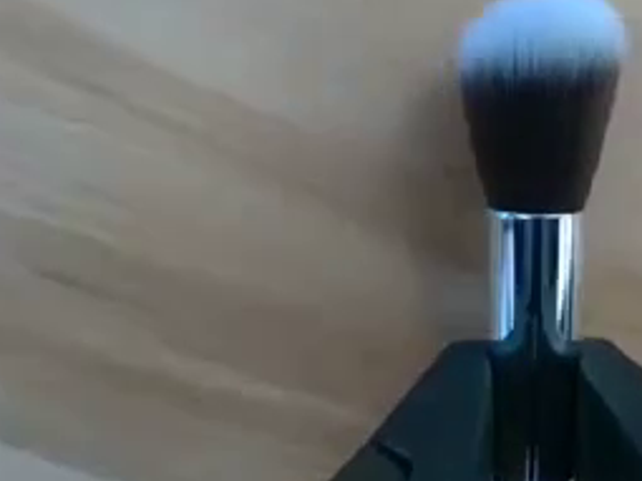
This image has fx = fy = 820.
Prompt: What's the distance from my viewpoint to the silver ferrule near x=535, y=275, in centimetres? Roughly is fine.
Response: ~9 cm

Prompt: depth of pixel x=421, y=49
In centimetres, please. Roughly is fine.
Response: ~11 cm

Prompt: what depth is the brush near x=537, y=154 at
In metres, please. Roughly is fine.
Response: ~0.09 m

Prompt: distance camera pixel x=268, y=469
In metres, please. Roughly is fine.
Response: ~0.12 m

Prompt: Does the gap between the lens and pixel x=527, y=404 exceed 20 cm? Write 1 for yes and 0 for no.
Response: 0

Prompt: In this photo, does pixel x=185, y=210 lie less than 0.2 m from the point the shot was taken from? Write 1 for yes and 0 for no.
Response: 1

